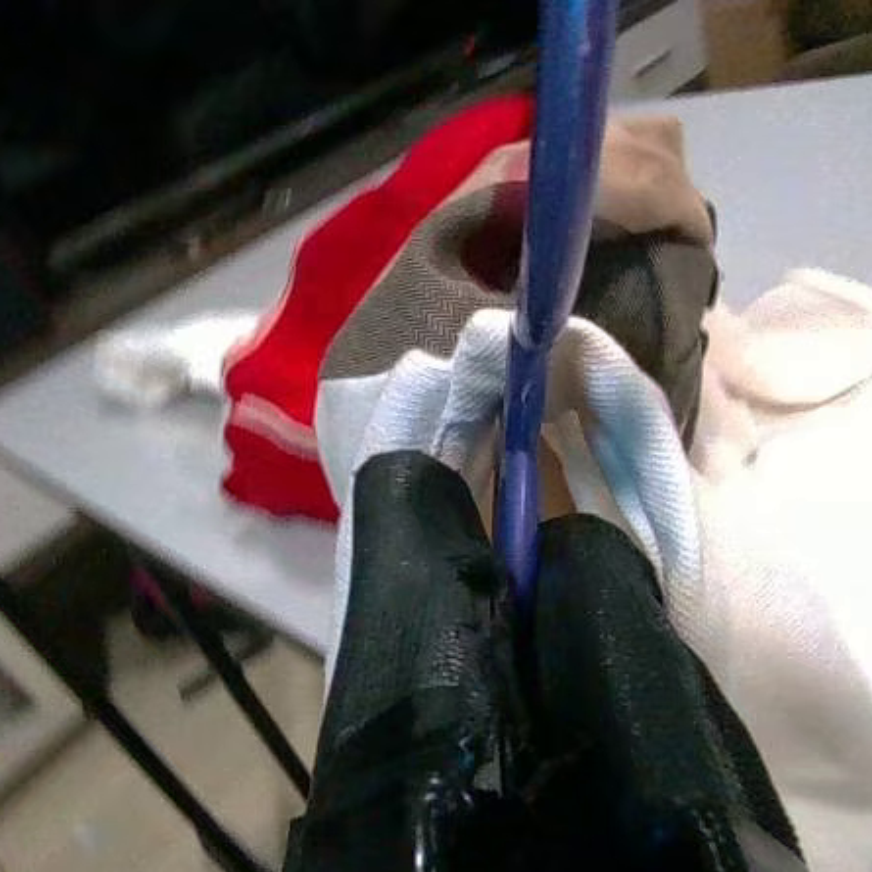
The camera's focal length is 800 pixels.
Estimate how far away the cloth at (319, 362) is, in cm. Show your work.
Physical size ≈ 21.5 cm
Opposite edges: (249, 503), (437, 128)
Size in pixels = √((437 - 249)² + (503 - 128)²) = 419 px
Depth = focal length × physical size / size in pixels = 800 × 21.5 / 419 = 41.1 cm
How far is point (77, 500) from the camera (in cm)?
48.5
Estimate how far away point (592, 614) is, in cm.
7.1
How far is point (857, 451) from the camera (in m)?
0.295
